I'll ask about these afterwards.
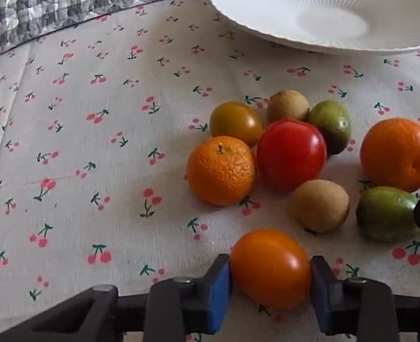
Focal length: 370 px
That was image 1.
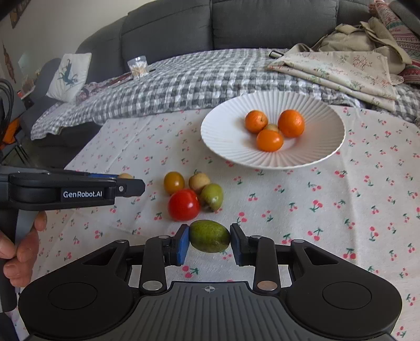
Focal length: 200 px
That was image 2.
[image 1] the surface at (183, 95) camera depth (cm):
25.9
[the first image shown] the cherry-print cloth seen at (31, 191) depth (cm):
22.7
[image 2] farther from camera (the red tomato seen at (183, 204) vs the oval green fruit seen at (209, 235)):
red tomato
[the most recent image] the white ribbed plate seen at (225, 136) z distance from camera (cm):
29.1
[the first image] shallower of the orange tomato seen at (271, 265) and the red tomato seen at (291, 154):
orange tomato
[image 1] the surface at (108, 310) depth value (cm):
8.7
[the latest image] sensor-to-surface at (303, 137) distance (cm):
26.9
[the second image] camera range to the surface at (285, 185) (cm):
22.9
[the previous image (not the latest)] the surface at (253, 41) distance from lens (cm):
29.7
